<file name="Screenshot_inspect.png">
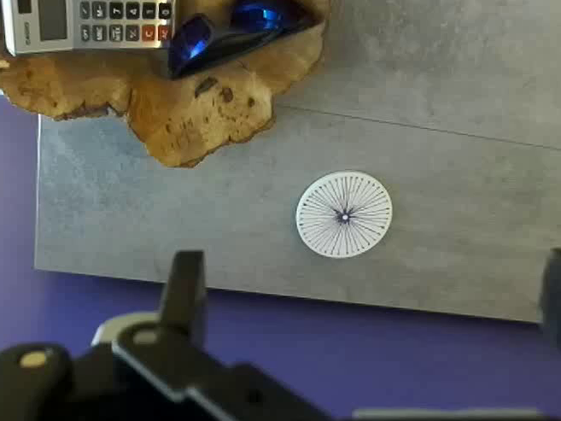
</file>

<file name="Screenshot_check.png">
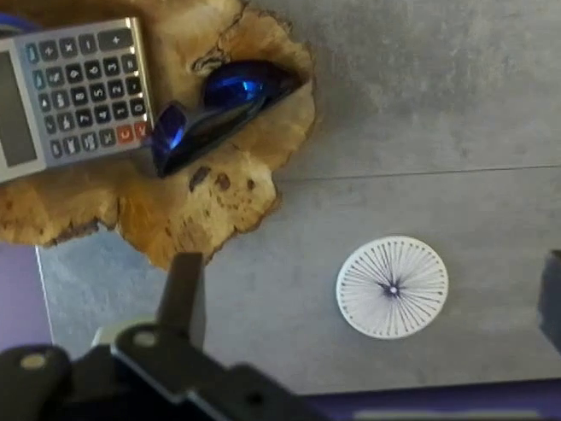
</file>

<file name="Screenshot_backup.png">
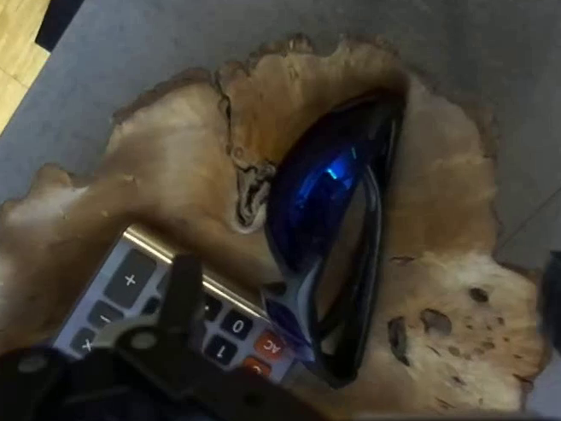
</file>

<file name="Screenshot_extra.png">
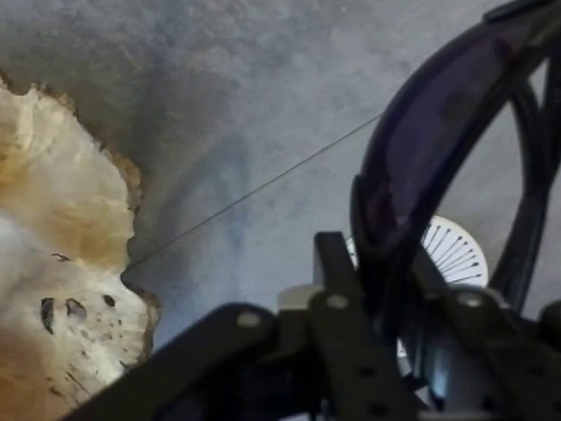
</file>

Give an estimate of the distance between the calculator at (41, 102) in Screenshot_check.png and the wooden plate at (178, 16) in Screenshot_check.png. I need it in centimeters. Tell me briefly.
Around 12.1 cm, point to point.
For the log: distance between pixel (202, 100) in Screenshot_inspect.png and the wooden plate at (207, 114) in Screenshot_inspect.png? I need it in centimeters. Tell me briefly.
Best guess: 1.3 cm.
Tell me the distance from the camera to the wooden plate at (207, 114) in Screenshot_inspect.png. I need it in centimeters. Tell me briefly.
Estimated at 57.4 cm.
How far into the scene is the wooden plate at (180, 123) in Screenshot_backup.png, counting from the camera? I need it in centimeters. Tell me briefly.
Around 25.3 cm.
